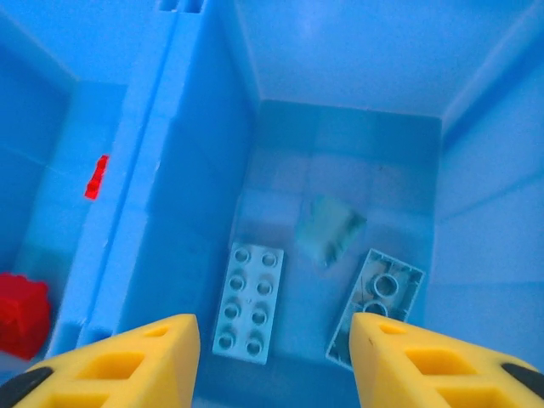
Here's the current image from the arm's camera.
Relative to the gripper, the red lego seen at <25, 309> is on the left.
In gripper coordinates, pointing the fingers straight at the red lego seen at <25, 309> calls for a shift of 0.151 metres left and 0.075 metres down.
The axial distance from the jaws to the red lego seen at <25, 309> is 0.086 metres.
